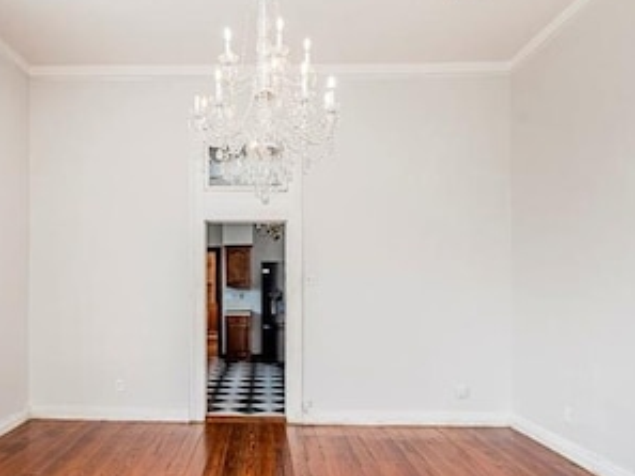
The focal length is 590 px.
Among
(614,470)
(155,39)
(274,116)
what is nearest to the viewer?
(274,116)

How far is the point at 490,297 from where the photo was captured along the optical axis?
563 cm

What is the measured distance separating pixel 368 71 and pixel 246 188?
1520mm

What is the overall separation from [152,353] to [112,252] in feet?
3.35

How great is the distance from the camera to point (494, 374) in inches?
219

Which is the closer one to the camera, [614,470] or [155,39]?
[614,470]

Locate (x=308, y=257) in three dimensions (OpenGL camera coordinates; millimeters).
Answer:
(-111, -192, -5496)

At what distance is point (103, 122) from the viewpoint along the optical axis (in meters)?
5.46

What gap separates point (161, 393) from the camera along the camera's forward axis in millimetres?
5307

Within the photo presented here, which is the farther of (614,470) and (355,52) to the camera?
(355,52)

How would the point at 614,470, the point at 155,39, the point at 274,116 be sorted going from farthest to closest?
1. the point at 155,39
2. the point at 614,470
3. the point at 274,116

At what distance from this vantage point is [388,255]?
5576mm

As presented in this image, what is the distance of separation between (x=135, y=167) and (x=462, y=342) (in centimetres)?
343

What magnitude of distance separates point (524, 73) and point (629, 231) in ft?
6.75

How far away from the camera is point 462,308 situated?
18.4 ft

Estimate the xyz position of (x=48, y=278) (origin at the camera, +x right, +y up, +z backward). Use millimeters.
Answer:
(-2558, -384, -5291)

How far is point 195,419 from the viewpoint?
17.4ft

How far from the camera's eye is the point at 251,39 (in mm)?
4781

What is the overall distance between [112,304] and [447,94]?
144 inches

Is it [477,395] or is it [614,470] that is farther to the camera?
[477,395]

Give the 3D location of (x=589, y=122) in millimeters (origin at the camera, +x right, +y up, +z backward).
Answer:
(1843, 777, -4517)

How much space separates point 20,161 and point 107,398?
232cm

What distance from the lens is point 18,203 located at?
5044 mm
